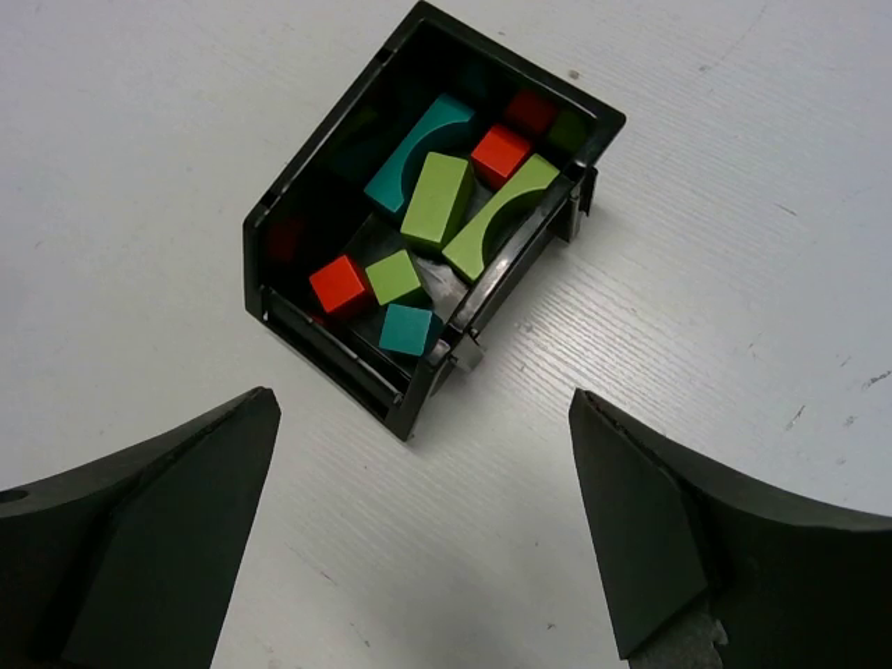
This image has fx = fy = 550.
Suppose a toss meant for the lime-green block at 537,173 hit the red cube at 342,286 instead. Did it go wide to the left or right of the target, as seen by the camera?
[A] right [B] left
B
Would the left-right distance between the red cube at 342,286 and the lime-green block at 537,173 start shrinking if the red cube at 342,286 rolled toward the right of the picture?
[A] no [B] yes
B
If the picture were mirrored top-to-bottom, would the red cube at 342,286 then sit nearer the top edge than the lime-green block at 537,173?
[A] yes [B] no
A
